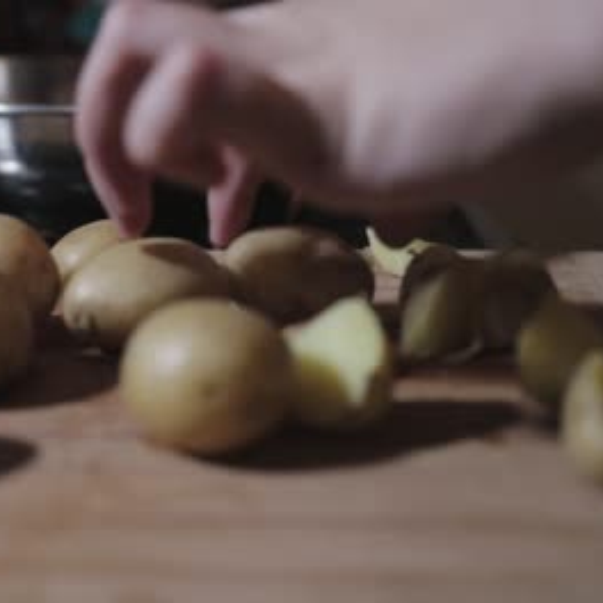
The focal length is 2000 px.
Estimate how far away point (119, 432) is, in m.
0.710
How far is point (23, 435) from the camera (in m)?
0.710
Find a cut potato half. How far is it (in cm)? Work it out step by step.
Pixel: (341, 366)
Endpoints: (339, 428), (343, 300)
Size in the image = √((343 − 339)² + (428 − 300)²) = 128 px
Physical size ≈ 4.5 cm
Depth = focal length × physical size / size in the image = 2000 × 4.5 / 128 = 70.3 cm
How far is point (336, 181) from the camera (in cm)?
66.9
